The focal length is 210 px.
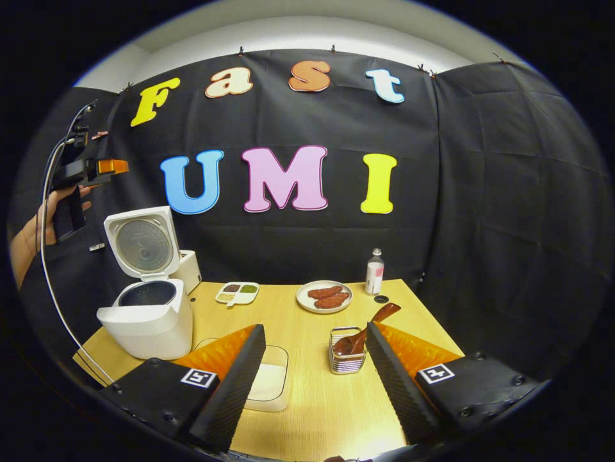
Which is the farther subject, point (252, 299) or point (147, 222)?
point (252, 299)

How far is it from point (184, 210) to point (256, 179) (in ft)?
1.22

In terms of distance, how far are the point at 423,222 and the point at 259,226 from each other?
0.80m

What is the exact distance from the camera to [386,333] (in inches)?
4.43

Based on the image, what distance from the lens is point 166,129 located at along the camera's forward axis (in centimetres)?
70.9

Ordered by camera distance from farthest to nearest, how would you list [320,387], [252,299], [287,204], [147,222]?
[287,204] > [252,299] > [147,222] > [320,387]

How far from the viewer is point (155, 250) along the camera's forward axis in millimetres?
496

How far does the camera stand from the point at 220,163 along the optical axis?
2.602ft

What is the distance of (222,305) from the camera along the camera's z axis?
652 mm

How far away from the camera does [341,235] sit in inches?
35.77

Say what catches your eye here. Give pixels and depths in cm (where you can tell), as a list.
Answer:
- tabletop (312, 411)
- chopstick holder (345, 361): 33.7 cm
- cable (49, 282)
- rice cooker (148, 308): 32.3 cm
- small bottle (374, 272): 67.4 cm
- wooden spoon (363, 334)

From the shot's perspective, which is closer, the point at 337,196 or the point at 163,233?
the point at 163,233

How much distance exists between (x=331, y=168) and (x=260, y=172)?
0.30m

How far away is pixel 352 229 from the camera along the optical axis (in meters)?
0.91

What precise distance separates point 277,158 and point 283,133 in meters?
0.13

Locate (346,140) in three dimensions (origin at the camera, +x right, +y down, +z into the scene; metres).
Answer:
(0.169, -0.454, 0.824)

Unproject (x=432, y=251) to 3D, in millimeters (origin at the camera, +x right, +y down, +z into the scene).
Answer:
(661, 118, 941)

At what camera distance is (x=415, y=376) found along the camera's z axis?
2.35 inches
